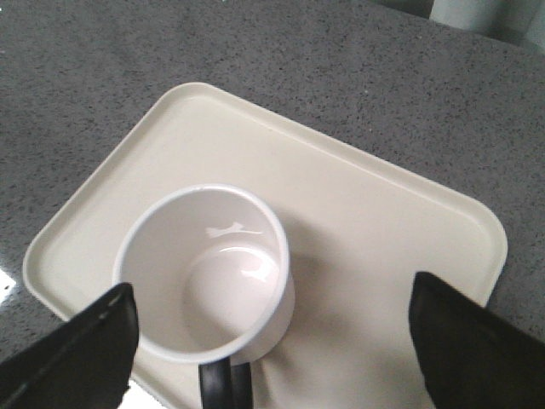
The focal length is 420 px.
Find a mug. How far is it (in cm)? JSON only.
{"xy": [203, 259], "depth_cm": 31.5}
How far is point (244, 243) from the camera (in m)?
0.31
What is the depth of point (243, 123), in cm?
36.8
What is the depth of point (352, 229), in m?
0.31
